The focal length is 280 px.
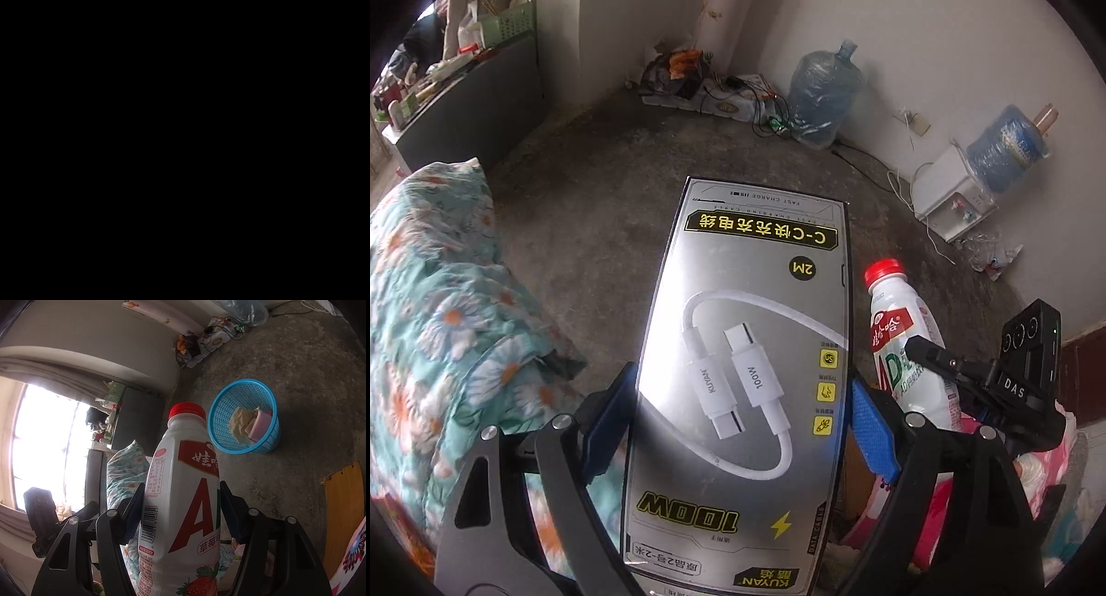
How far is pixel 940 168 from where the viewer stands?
95.8cm

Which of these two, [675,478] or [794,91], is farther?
[794,91]

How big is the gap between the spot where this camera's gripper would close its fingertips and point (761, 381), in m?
0.038

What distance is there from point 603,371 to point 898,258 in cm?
102.6

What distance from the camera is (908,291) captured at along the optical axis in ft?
0.691

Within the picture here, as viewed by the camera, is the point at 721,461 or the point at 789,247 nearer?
the point at 721,461

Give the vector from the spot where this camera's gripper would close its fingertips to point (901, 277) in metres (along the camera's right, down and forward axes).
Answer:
(0.144, -0.048, 0.094)

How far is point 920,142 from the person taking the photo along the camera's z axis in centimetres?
99.7

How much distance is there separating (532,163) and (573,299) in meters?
0.546

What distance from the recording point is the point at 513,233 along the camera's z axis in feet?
1.956

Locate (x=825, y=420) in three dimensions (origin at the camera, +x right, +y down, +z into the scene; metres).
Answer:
(0.031, 0.046, 0.090)

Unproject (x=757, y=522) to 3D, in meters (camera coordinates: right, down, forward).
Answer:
(0.006, 0.081, 0.074)

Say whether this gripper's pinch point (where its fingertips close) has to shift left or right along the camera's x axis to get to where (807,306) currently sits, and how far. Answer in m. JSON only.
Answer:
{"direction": "right", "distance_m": 0.026}

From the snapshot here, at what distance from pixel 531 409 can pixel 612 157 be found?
2.838 feet

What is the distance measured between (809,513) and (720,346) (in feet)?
0.236

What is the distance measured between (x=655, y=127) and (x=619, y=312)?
2.262 feet

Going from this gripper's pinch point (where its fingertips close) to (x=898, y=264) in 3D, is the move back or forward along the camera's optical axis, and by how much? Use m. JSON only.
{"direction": "forward", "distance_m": 0.100}

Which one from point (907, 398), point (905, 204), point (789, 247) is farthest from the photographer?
point (905, 204)

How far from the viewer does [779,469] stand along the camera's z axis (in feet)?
0.273

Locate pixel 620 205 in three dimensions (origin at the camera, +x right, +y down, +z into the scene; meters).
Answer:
(-0.335, -0.241, 0.716)

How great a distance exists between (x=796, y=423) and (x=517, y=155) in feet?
3.694

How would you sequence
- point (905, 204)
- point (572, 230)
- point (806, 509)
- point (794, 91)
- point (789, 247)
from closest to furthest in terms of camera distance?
point (806, 509), point (789, 247), point (572, 230), point (794, 91), point (905, 204)

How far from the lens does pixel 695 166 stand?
83.8cm

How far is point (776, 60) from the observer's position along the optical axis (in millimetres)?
931

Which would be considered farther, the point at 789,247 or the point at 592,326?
the point at 592,326

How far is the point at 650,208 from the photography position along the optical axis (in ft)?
2.417

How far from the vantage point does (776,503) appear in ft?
0.255
